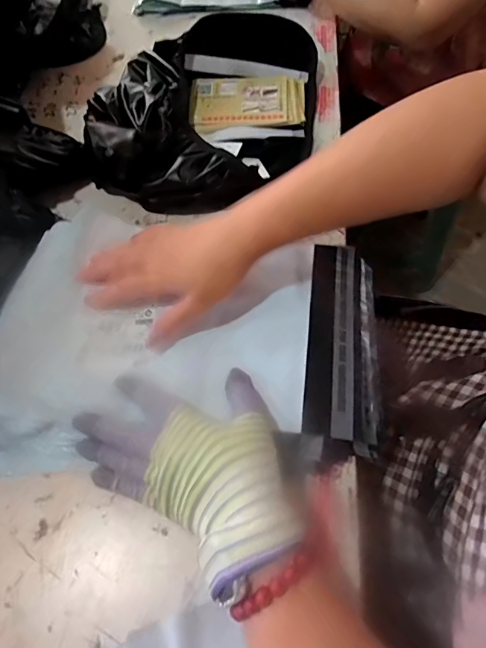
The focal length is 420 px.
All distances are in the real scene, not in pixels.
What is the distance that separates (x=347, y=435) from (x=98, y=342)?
0.242 meters

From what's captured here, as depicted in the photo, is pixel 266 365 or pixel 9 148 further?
pixel 9 148

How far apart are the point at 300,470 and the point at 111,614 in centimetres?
17.0

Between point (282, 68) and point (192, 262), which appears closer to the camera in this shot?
point (192, 262)

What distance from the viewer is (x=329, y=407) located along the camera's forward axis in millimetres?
375

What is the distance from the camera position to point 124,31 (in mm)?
693

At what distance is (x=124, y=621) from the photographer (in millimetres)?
329

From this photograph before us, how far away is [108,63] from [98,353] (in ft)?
1.689

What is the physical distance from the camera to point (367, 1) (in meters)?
0.600

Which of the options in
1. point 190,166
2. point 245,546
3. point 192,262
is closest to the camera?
point 245,546

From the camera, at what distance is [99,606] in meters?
0.335

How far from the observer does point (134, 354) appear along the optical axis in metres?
0.401

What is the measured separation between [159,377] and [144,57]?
0.509 meters

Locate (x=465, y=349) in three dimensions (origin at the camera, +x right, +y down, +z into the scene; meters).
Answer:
(0.315, 0.033, 0.582)

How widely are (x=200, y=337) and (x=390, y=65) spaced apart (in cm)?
74.4

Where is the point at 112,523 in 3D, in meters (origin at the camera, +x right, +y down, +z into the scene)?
(-0.104, 0.158, 0.360)

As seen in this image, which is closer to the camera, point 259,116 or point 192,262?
point 192,262

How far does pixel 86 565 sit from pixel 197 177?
37.4 centimetres

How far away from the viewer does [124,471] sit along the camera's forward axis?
356 mm

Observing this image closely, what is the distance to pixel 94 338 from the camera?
15.95 inches

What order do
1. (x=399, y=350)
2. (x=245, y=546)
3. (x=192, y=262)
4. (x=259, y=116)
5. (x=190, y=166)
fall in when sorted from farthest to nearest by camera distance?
(x=399, y=350) > (x=259, y=116) > (x=190, y=166) > (x=192, y=262) > (x=245, y=546)

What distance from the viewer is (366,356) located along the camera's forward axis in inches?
15.93

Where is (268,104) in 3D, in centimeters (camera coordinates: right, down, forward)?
(3.6, -30.6, 55.1)
